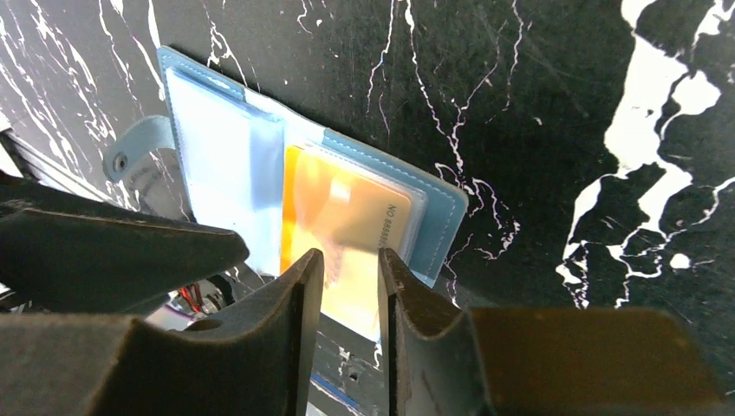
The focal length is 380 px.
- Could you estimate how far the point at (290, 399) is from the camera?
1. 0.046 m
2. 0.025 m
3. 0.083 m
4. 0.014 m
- 3. 0.083 m
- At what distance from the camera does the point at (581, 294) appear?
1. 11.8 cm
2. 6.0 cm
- 1. 11.8 cm
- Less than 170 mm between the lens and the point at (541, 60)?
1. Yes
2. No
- 1. Yes
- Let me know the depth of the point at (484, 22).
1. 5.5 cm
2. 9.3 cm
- 2. 9.3 cm
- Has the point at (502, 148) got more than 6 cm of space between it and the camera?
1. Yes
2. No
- 1. Yes
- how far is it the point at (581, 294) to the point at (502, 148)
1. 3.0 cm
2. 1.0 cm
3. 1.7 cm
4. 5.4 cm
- 4. 5.4 cm
